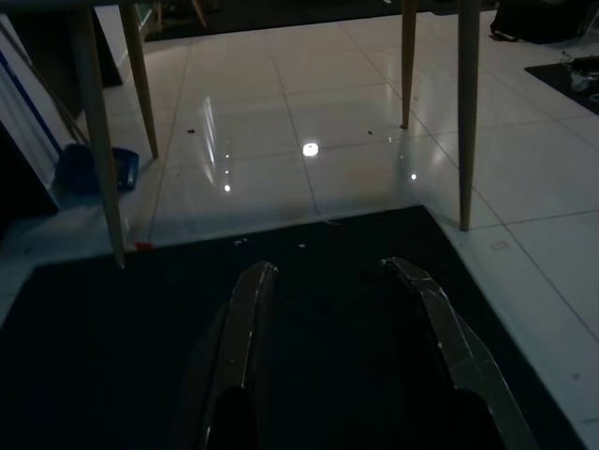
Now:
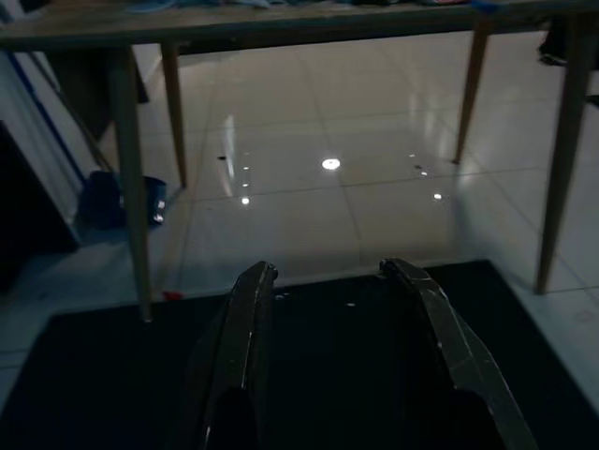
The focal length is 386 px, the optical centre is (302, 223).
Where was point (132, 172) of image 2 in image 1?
[99, 126]
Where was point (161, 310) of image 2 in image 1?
[134, 258]
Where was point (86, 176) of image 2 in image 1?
[62, 147]
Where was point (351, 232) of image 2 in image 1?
[306, 188]
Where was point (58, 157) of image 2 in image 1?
[35, 128]
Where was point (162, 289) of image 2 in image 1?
[134, 241]
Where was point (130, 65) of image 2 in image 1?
[90, 29]
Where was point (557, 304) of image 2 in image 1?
[479, 238]
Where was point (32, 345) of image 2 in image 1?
[18, 291]
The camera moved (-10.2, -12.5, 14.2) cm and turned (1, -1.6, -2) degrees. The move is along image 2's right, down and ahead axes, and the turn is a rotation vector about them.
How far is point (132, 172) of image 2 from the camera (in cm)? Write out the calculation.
Match in image 1: (99, 126)
Lens distortion: small
With the camera's turn undone = (99, 126) rotated by (-1, 1.6, 2) degrees = (117, 128)
Parallax in y = 128 − 172 = -44 px
Pixels from centre = 128 − 223 = -95 px
Depth = (focal length × move down − pixels from centre × move ahead) ÷ parallax = (386 × (-12.5) − (-95) × 14.2) ÷ (-44) = (-4825 − (-1349)) ÷ (-44) = -3476 ÷ (-44) = 79.0 cm
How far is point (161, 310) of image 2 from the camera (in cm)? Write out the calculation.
Match in image 1: (134, 258)
Lens distortion: small
With the camera's turn undone = (134, 258) rotated by (-1, 1.6, 2) degrees = (145, 259)
Parallax in y = 259 − 310 = -51 px
Pixels from centre = 259 − 223 = 36 px
Depth = (focal length × move down − pixels from centre × move ahead) ÷ parallax = (386 × (-12.5) − 36 × 14.2) ÷ (-51) = (-4825 − 511.2) ÷ (-51) = -5336.2 ÷ (-51) = 104.6 cm
